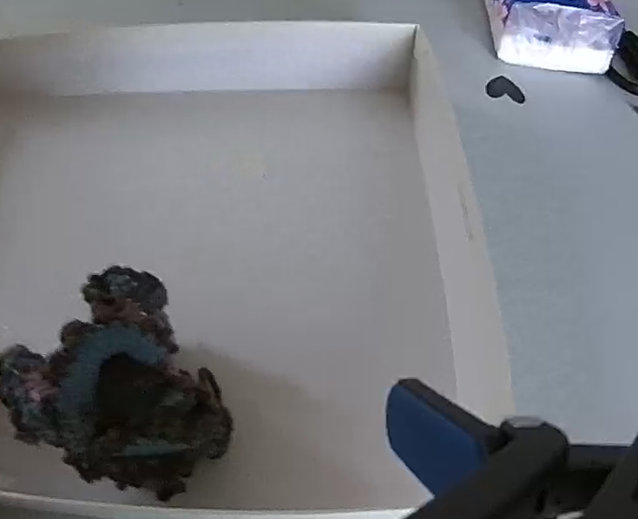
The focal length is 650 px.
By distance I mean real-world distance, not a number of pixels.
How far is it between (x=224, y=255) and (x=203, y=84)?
126 mm

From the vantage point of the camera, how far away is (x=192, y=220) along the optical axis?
334 mm

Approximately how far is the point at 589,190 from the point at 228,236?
0.705 feet

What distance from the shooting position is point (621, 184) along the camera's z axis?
1.204ft

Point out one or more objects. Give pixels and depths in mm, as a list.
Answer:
- white box (439,109): 335 mm

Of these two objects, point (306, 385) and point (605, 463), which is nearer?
point (605, 463)

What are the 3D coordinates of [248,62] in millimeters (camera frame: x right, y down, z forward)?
(-40, -119, 376)

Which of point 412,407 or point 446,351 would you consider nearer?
point 412,407

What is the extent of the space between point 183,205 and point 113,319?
0.117m

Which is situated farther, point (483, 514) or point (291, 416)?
point (291, 416)

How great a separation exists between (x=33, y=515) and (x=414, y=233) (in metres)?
0.231

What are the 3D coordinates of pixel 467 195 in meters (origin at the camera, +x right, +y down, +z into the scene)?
(0.070, -0.029, 0.298)

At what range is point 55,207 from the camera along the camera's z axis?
33.4 cm

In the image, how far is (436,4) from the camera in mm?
458

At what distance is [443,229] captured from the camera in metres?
0.329

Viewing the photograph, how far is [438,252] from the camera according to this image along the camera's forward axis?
33.3 cm

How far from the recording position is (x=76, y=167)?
1.152 ft

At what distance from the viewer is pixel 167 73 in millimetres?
378
